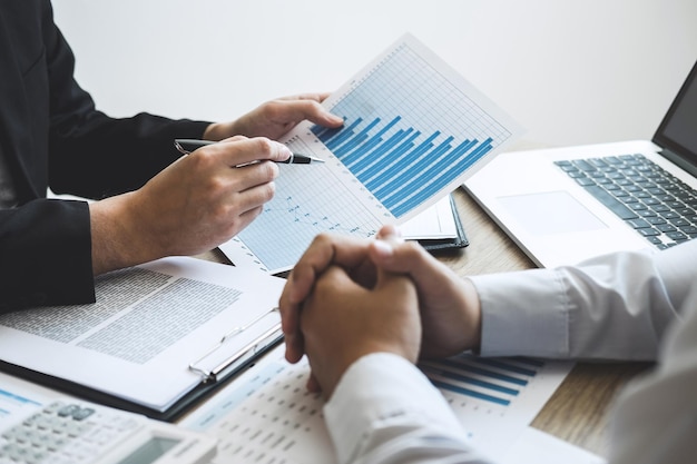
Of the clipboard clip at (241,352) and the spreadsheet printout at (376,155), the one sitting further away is the spreadsheet printout.
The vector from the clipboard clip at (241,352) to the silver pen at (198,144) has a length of 32 cm.
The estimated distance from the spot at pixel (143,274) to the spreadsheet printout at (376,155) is 25 cm.
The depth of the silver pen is 116 cm.
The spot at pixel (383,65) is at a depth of 119 cm.
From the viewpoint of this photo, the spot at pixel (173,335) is 92 cm away.
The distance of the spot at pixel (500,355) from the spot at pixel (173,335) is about 25 cm.
